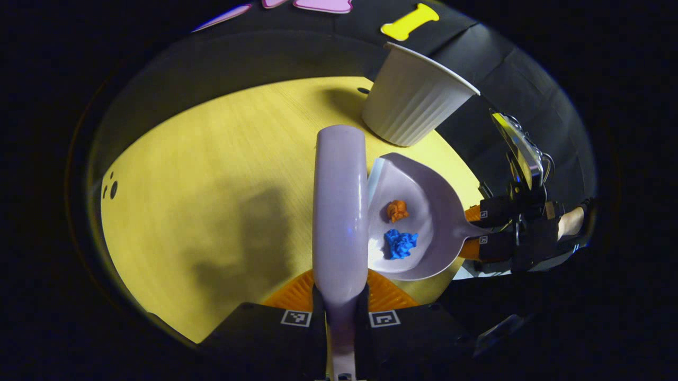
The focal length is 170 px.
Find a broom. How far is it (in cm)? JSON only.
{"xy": [340, 206], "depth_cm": 10.5}
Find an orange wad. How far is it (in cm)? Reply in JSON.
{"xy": [397, 210], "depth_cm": 22.7}
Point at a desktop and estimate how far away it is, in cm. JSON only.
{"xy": [212, 174], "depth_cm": 18.8}
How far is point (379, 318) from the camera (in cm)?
6.1
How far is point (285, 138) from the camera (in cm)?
25.0
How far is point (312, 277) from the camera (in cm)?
11.3
